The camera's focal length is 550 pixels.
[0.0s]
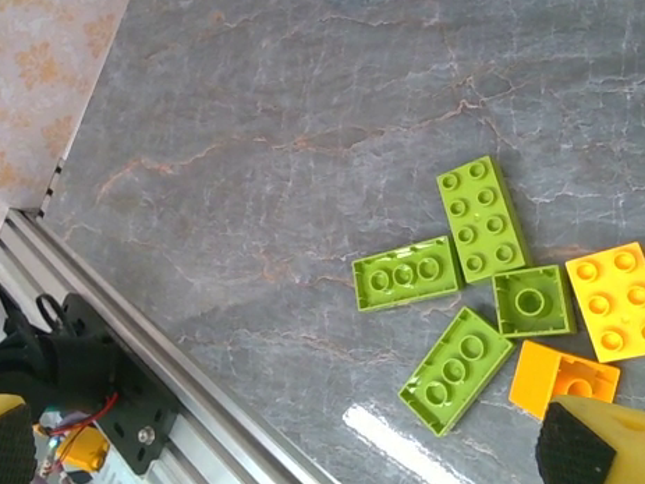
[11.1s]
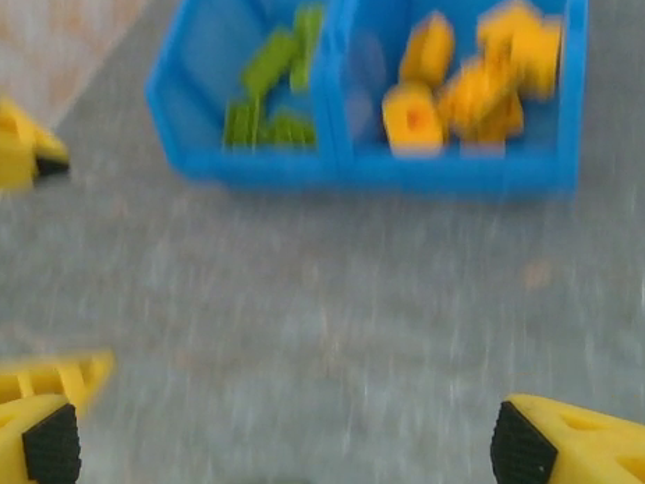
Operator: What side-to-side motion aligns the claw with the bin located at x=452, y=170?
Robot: 0.11 metres to the right
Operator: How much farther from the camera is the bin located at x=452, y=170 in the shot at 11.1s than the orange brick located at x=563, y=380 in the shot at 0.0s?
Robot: 0.11 metres
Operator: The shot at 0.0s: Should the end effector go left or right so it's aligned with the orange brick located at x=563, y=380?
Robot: Right
